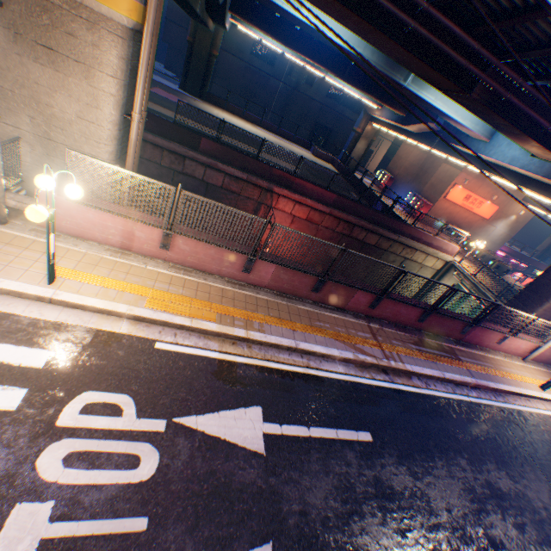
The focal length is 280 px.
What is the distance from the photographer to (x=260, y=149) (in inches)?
640

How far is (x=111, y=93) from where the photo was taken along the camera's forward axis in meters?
6.53

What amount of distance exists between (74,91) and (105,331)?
560 cm

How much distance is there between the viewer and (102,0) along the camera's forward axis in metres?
5.54

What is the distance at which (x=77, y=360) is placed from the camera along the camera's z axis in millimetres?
4965

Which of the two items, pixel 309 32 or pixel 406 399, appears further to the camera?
pixel 309 32

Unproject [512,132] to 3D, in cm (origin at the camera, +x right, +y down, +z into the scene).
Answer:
(1104, -667, 1283)

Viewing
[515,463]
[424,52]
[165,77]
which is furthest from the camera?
[165,77]

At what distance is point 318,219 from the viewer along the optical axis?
63.1ft

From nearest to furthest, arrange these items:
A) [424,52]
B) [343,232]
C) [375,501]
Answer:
1. [375,501]
2. [424,52]
3. [343,232]

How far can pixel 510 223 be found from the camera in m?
31.3

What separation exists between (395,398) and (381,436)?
1.52m

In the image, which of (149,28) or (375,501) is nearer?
(375,501)

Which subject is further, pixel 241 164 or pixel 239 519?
pixel 241 164

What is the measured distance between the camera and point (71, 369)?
4.80m

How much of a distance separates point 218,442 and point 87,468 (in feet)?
6.34

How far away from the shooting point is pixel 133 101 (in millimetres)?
7457

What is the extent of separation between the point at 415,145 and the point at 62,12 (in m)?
37.1

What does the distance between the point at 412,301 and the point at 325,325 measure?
3.97 metres

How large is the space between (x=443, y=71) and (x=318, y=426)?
1317 cm

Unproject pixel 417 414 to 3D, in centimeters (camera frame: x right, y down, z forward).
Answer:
(386, 379, 751)

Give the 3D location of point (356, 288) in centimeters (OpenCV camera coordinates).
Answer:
(261, 43, 884)

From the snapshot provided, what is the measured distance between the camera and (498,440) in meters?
8.09
